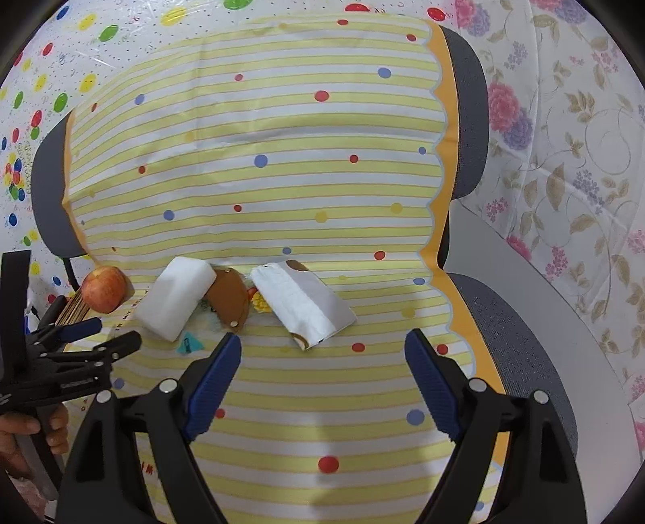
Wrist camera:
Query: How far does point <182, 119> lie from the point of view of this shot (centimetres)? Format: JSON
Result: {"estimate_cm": 20.8}
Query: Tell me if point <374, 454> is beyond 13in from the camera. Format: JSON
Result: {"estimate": false}
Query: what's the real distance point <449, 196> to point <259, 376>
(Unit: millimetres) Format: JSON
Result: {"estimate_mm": 292}
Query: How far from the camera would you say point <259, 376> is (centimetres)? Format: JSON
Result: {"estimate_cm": 20.6}
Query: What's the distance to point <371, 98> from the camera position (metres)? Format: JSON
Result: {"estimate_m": 0.215}
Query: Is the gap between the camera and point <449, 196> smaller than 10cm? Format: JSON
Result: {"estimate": false}
